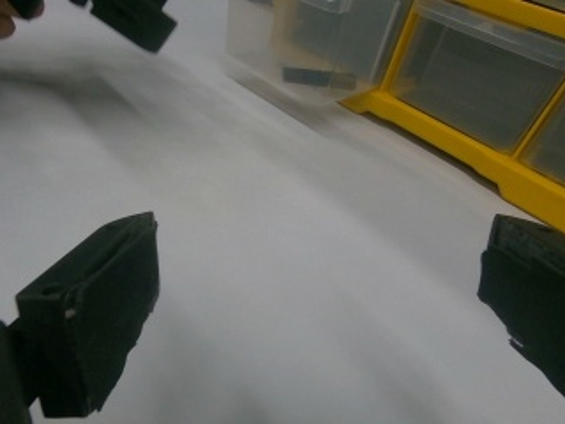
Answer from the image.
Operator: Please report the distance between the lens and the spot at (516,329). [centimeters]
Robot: Approximately 8.2 cm.
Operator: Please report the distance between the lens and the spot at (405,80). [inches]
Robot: It's 12.7 in away.
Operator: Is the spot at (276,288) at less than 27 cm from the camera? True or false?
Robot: True
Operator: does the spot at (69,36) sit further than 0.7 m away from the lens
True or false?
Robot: False
